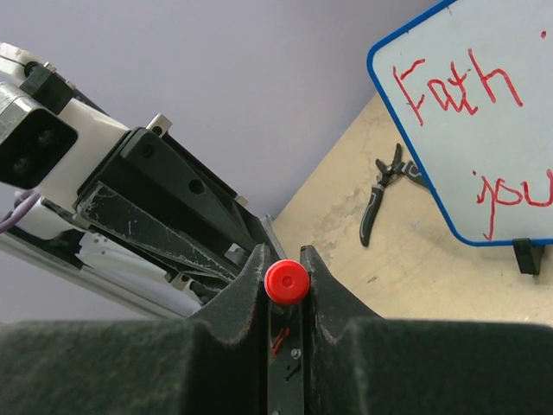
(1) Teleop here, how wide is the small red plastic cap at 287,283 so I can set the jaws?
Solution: 0.4 inches.
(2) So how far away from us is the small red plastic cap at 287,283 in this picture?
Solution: 3.3 inches.
